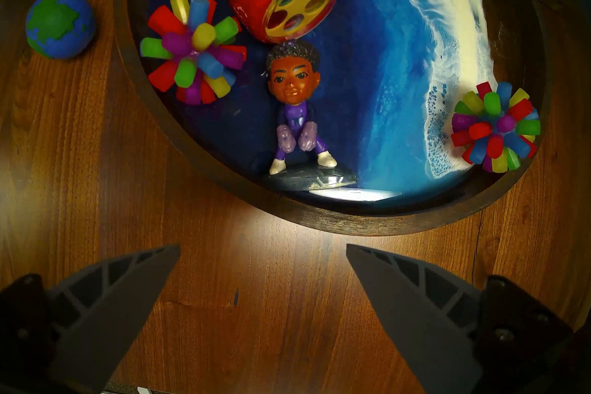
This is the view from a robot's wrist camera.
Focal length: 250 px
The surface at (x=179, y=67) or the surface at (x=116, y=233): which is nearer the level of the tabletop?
surface at (x=116, y=233)
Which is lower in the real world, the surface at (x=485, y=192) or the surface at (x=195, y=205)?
surface at (x=195, y=205)
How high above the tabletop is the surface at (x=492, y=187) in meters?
0.050
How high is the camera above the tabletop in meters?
0.222
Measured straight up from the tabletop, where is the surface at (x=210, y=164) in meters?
0.047
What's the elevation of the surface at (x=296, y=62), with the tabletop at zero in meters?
0.058
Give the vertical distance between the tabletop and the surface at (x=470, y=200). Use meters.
0.050
